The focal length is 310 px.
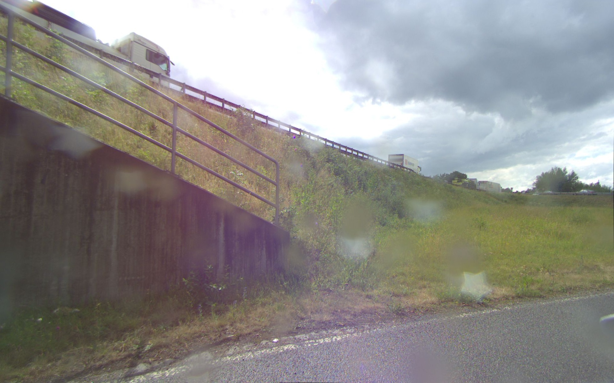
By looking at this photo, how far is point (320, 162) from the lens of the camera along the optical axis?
1812cm

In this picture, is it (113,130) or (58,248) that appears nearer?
(58,248)

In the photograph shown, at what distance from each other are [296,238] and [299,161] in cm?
871

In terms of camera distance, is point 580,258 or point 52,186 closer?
point 52,186

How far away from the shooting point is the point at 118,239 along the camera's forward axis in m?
4.65

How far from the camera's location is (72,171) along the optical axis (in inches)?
176

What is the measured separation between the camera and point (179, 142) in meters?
8.52

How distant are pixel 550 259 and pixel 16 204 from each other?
10.3 metres

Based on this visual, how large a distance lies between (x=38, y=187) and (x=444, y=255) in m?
8.47

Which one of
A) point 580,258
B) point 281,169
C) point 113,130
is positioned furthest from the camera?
point 281,169

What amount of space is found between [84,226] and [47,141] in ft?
4.02

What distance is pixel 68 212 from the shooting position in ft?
14.4

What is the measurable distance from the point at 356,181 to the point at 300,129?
19.4 feet

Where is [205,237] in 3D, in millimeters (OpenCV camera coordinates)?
(-1726, 696, 5252)

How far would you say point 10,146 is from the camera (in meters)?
4.13

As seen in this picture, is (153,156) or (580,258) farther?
(580,258)

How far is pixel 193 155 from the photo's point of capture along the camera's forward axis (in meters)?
7.80

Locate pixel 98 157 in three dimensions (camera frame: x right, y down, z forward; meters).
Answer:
(-3.10, -0.52, 4.61)

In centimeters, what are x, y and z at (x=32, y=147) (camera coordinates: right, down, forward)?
(-371, -59, 422)

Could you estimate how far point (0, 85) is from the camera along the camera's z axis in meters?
4.96

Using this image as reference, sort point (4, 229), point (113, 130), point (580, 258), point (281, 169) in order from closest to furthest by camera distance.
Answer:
point (4, 229) < point (113, 130) < point (580, 258) < point (281, 169)

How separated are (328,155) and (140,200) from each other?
13.1 metres

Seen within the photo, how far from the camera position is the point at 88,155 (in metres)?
4.58
